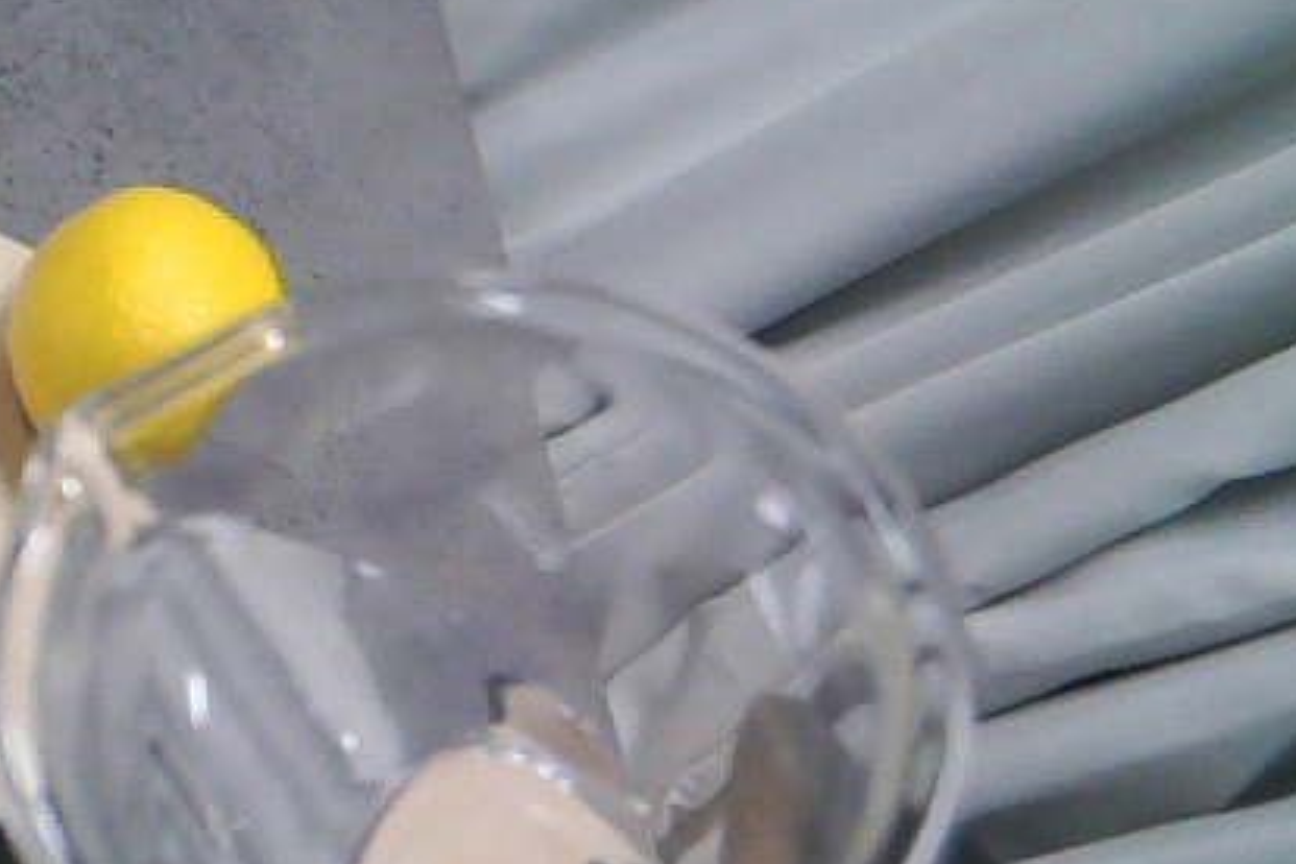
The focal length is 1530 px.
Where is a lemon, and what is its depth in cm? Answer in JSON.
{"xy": [145, 270], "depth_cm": 34.2}
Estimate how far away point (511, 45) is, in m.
0.798
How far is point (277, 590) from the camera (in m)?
0.113
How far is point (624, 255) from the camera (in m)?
0.724
